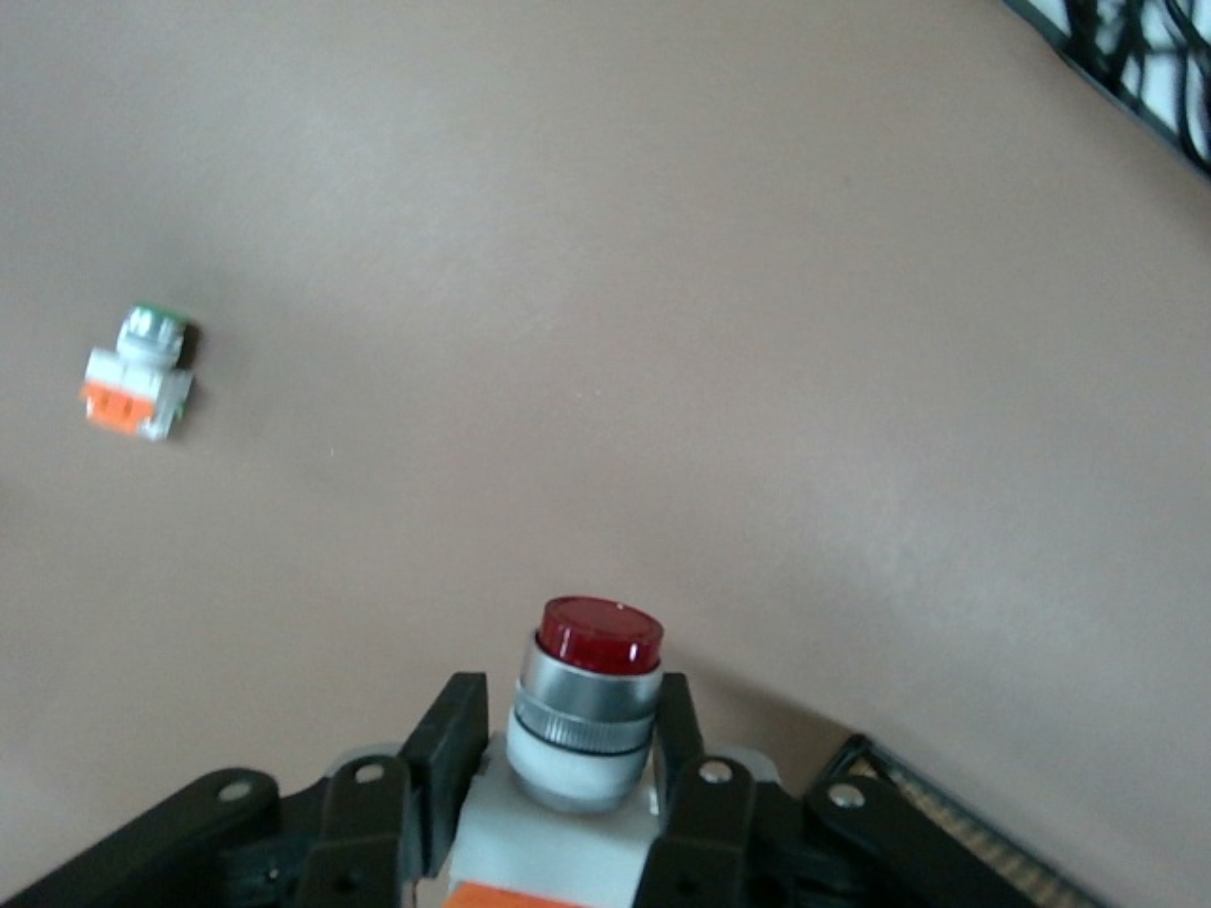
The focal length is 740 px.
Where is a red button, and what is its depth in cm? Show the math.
Pixel: (596, 640)
Opposite edges: (541, 624), (658, 647)
Apparent size = sqrt((658 - 541)**2 + (647 - 624)**2) = 119 px
Actual size ~ 2.2 cm
Distance from the camera = focal length * actual size / apparent size = 740 * 2.2 / 119 = 13.7 cm
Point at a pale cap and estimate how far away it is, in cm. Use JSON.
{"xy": [140, 375], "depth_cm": 36.3}
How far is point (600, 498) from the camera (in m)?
0.406
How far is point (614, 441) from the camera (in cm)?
40.2
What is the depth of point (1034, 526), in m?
0.415
